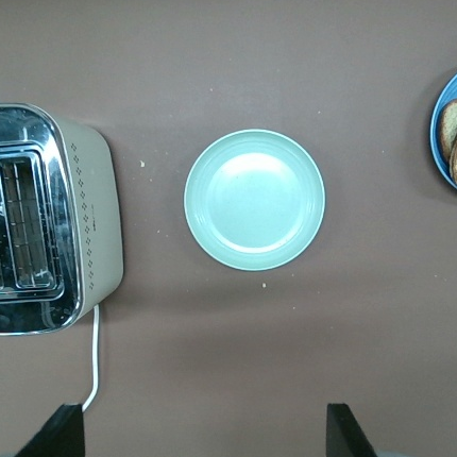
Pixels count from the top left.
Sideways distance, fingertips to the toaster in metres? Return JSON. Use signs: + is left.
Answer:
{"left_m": 0.225}
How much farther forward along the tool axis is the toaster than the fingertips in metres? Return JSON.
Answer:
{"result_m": 0.300}
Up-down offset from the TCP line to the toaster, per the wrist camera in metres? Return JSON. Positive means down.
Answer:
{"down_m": -0.117}
